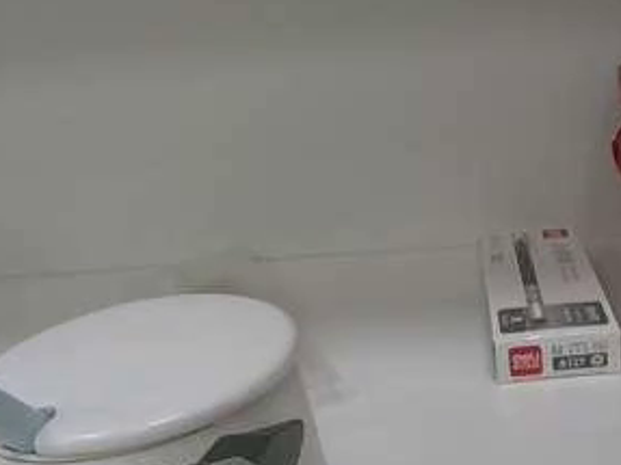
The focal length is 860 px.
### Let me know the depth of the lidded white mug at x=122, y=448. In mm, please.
204 mm

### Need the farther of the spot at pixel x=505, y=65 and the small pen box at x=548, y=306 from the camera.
the spot at pixel x=505, y=65

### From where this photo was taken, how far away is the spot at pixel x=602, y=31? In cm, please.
48.5 cm

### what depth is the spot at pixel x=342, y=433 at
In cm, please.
36.5 cm

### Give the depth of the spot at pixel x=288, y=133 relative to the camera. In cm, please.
55.1 cm

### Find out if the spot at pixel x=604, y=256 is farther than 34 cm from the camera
yes

